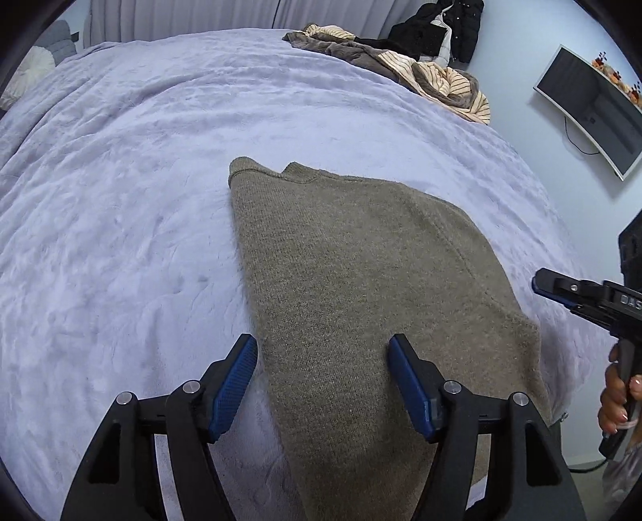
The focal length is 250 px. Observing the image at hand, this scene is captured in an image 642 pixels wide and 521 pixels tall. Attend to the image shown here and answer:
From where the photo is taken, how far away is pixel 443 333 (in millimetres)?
142

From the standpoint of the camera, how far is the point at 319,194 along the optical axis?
0.194m

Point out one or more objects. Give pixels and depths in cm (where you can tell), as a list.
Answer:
- lilac bedspread [120,200]: 18.7 cm
- black jacket [439,32]
- monitor [593,108]
- olive-brown knit sweater [361,289]: 14.0 cm

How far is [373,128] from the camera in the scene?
1.148 ft

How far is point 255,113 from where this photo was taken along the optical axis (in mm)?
308

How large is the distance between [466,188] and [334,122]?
0.237 metres

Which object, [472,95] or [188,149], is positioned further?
[472,95]

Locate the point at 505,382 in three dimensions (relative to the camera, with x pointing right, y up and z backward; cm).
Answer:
(12.9, -7.7, -12.8)

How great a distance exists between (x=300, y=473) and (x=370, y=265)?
12.6cm

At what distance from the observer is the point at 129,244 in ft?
0.558

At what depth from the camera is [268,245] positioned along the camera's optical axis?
14.8cm

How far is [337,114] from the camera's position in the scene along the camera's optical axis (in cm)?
34.7

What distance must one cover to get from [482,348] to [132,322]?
249mm

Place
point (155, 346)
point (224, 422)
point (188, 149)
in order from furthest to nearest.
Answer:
point (188, 149) → point (155, 346) → point (224, 422)

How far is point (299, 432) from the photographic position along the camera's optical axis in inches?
3.91

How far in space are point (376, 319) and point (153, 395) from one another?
0.149 m

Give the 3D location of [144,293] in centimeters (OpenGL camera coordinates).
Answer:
(-13.6, -1.5, -15.2)
